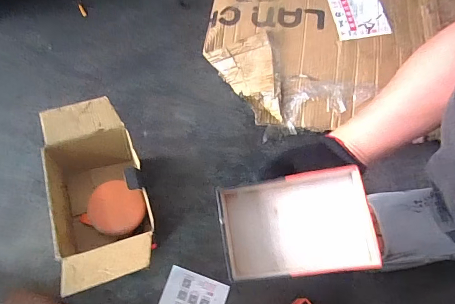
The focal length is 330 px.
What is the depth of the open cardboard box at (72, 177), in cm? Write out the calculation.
Edge pixels: (85, 100), (110, 281)
Real size ≈ 30.4 cm
Apparent size = √((110 - 85)² + (281 - 100)²) = 183 px
Distance = focal length · real size / apparent size = 330 · 30.4 / 183 = 54.8 cm
